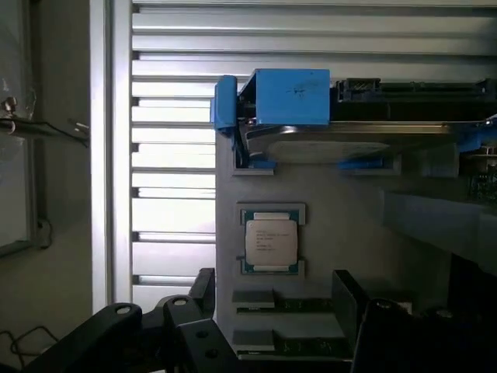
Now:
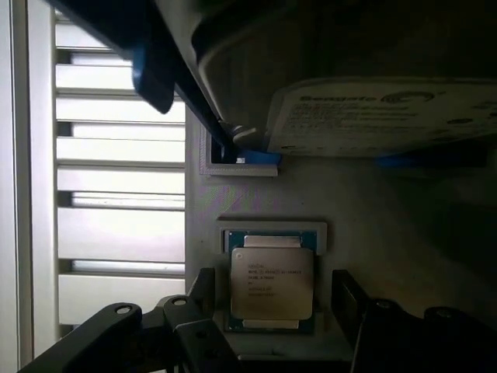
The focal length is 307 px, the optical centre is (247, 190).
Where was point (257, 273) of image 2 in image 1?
[262, 236]
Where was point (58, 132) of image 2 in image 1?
[132, 149]
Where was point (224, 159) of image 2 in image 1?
[241, 165]
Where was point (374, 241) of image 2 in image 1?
[336, 215]
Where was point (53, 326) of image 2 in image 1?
[129, 276]
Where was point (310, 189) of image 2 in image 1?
[294, 183]
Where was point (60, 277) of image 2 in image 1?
[133, 243]
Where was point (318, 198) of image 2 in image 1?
[299, 189]
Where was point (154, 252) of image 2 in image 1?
[195, 226]
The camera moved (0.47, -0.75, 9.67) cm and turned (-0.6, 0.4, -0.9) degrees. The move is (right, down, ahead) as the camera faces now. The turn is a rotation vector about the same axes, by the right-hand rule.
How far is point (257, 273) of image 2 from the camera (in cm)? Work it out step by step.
In image 1: (262, 236)
Lens distortion: small
With the camera's turn undone = (262, 236) rotated by (0.6, -0.4, 0.9) degrees = (259, 233)
Disparity in y = 233 − 273 = -40 px
Pixels from centre = 233 − 190 = 43 px
Depth = (focal length × move down − pixels from centre × move ahead) / disparity = (307 × (-0.75) − 43 × 9.67) / (-40) = (-230.25 − 415.81) / (-40) = -646.06 / (-40) = 16.2 cm
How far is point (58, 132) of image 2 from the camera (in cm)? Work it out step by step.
In image 1: (132, 149)
Lens distortion: small
With the camera's turn undone = (132, 149) rotated by (0.6, -0.4, 0.9) degrees = (130, 144)
Disparity in x = 130 − 58 = 72 px
Pixels from centre = 130 − 247 = -117 px
Depth = (focal length × move right − pixels from centre × move ahead) / disparity = (307 × 0.47 − (-117) × 9.67) / 72 = (144.29 − (-1131.39)) / 72 = 1275.68 / 72 = 17.7 cm
